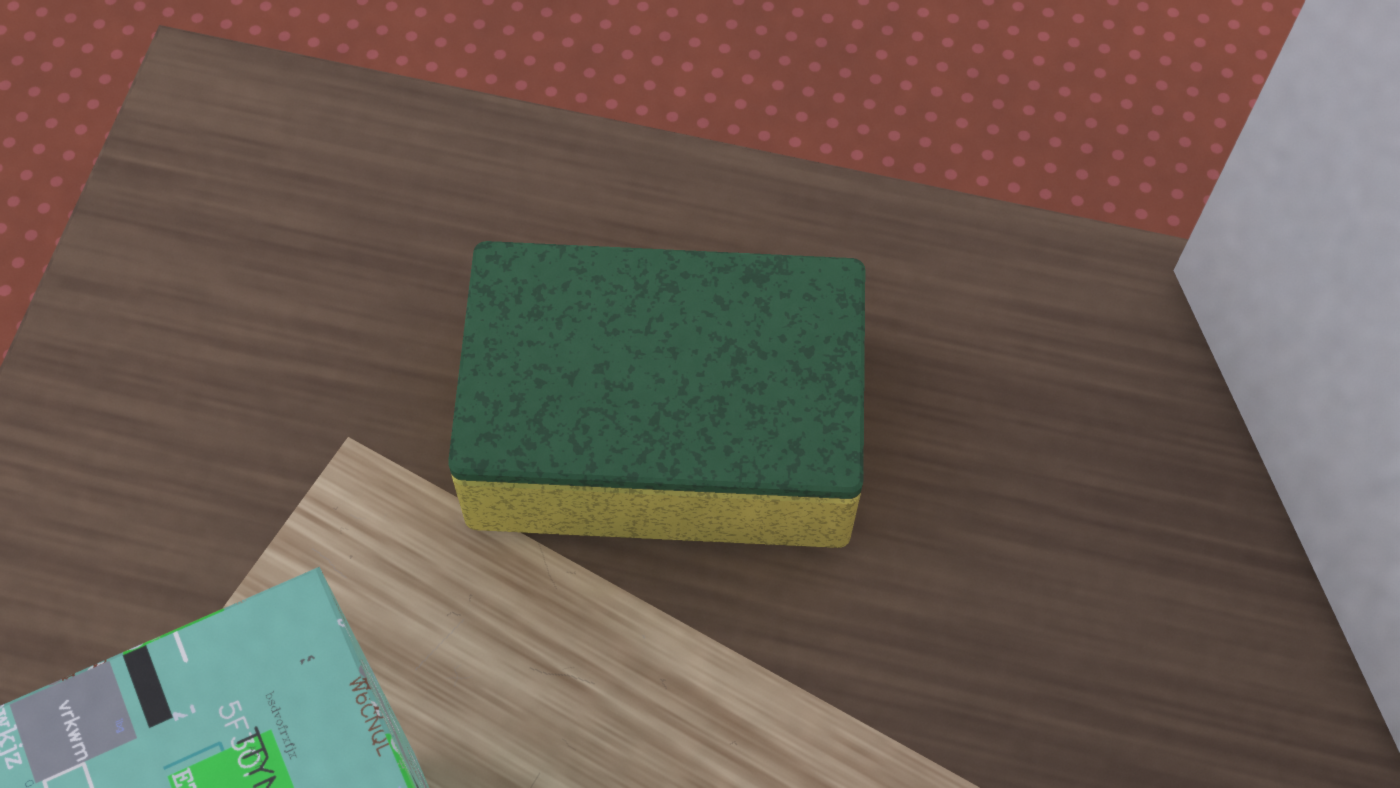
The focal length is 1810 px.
Between the spot at <1328, 357> and the spot at <461, 222>, the one lying at greater depth is the spot at <461, 222>.
The direct distance between the spot at <683, 515> and the sponge near <661, 394> works out to thirty-one millimetres.
The depth of the spot at <759, 360> is four hundred forty-three millimetres.
